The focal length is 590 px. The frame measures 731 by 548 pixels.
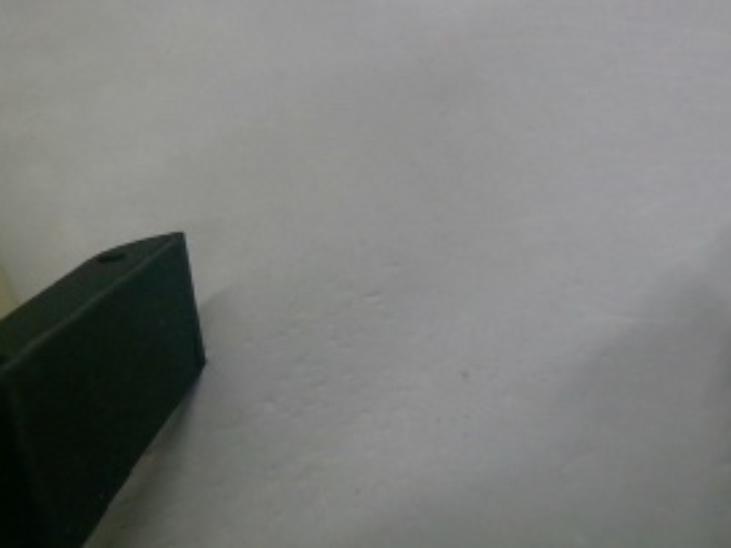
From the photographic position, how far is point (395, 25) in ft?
0.41

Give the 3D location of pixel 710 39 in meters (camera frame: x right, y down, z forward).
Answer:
(0.075, -0.051, 0.118)

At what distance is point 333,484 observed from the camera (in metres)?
0.09

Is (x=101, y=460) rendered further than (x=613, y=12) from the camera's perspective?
No

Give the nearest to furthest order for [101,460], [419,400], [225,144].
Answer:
[101,460], [419,400], [225,144]

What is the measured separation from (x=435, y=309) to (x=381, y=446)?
2.4cm

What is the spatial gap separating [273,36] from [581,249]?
0.08 metres

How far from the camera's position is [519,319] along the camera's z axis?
0.320 ft

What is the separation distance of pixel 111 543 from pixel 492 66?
10.8cm

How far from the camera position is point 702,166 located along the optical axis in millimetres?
106

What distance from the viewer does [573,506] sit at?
3.35 inches

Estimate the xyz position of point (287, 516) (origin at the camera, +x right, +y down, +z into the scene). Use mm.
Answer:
(-11, 36, 90)

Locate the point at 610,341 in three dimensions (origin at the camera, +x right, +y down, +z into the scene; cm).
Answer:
(4.1, 1.1, 9.4)

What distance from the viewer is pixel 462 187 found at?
109 mm

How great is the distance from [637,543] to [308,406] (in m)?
0.05

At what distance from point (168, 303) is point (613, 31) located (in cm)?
10.5

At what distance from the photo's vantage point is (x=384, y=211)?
0.356ft

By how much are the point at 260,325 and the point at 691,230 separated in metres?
0.08

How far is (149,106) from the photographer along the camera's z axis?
123 mm

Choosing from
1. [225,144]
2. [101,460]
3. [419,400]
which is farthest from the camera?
[225,144]

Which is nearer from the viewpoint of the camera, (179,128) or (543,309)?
(543,309)

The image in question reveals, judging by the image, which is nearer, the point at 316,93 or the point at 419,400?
the point at 419,400

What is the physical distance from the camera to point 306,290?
0.10m
